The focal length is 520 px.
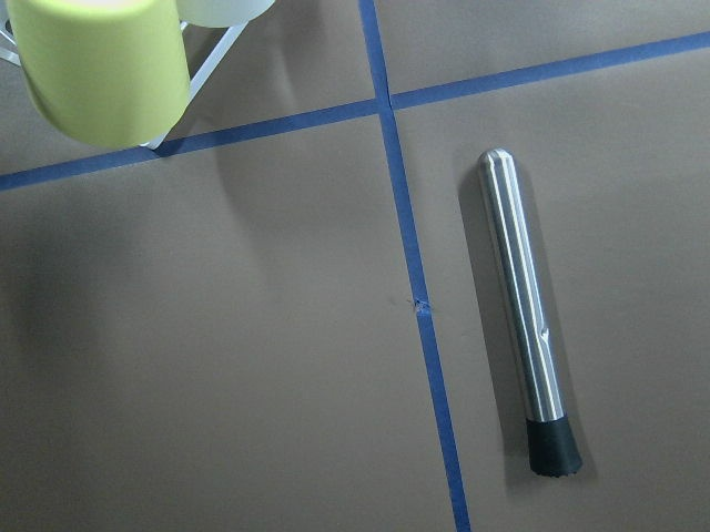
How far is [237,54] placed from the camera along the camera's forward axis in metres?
0.332

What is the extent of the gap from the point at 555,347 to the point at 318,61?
9.50 inches

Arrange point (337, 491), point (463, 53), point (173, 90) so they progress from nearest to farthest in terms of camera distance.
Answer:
point (173, 90) → point (463, 53) → point (337, 491)

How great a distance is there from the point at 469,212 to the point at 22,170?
11.68 inches

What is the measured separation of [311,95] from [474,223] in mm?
134

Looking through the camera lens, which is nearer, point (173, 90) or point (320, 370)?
point (173, 90)

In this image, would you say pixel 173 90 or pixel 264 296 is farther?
pixel 264 296

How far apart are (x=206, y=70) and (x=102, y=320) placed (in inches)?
7.05

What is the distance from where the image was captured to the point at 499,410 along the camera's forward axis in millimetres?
344

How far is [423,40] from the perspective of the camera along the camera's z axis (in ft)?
1.077

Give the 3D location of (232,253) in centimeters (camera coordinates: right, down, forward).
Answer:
(-8.1, -1.0, 34.2)

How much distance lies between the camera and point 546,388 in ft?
1.055

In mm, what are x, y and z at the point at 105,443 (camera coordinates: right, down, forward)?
(-171, 120, 353)

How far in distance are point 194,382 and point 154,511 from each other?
0.315 feet

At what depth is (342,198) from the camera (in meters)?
0.337

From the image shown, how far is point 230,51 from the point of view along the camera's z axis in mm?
332

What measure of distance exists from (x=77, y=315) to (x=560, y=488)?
0.346 m

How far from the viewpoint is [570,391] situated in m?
0.341

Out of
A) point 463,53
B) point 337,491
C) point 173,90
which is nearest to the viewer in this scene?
point 173,90

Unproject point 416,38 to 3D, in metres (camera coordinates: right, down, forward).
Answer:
(0.039, -0.147, 0.328)

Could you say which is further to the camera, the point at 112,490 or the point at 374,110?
the point at 112,490

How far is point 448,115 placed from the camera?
1.086 ft

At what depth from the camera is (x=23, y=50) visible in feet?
0.673
